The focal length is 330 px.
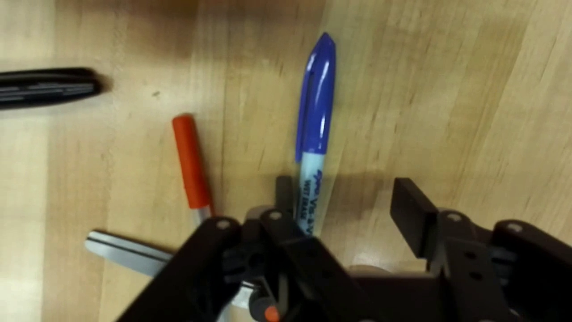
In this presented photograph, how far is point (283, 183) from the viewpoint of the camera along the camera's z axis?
154 mm

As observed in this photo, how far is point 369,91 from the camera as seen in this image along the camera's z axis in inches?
6.44

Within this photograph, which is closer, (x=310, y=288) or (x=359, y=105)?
(x=310, y=288)

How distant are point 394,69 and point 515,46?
0.220ft

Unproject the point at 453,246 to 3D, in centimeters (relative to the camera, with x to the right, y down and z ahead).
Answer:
(5.0, 2.6, 9.9)

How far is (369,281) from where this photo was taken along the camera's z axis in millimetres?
92

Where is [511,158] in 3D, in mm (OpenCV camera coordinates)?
(129, -2, 189)

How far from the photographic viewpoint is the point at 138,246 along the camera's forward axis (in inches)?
6.38

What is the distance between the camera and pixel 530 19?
16.7 centimetres

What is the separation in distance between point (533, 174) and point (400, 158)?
8.8cm

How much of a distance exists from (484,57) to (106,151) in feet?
0.627

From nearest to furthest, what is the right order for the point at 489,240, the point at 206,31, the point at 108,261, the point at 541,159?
the point at 489,240
the point at 206,31
the point at 108,261
the point at 541,159

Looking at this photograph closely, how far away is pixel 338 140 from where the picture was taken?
16.8 centimetres

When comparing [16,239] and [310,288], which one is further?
[16,239]

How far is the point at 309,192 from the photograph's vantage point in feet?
0.513

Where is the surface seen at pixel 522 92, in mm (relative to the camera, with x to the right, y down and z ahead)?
(128, -37, 178)

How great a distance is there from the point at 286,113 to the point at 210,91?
3.7cm

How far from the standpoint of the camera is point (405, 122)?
17.2 centimetres

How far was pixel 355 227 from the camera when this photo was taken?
184mm

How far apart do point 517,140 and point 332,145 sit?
0.357ft

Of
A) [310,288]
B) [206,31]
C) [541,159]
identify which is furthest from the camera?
[541,159]

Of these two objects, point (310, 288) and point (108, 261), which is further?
point (108, 261)

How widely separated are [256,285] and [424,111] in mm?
128
